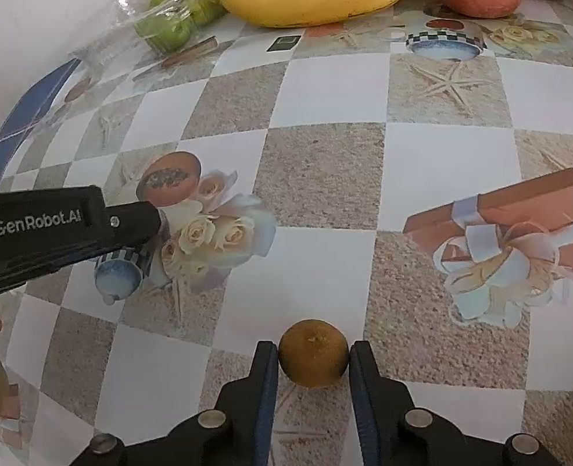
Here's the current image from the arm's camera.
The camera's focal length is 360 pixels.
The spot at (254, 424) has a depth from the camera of 7.4 cm.
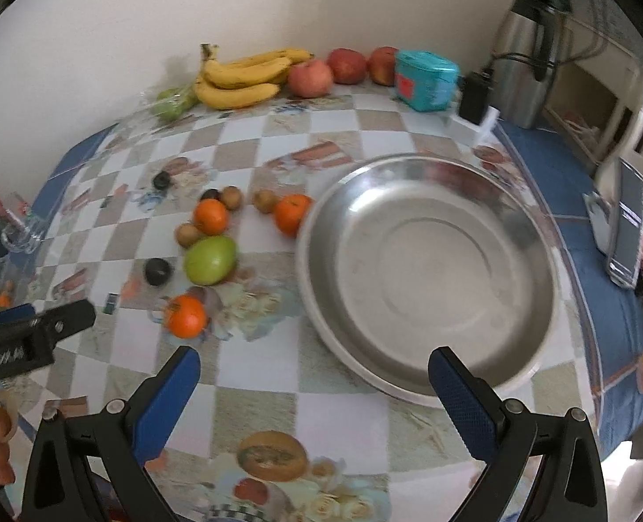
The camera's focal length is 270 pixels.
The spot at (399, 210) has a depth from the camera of 25.9 cm.
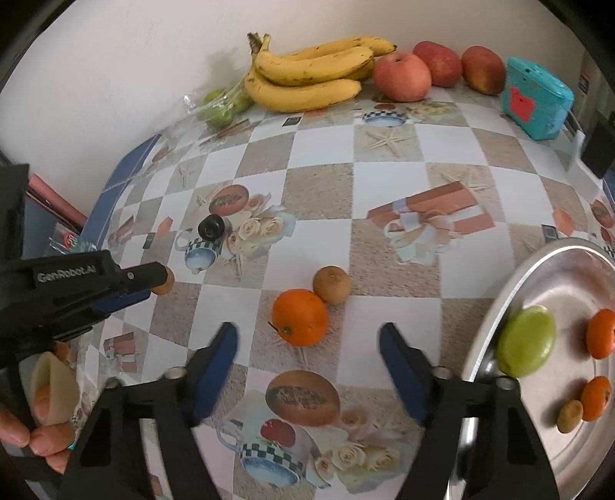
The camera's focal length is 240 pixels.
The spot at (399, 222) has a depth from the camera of 16.8 cm.
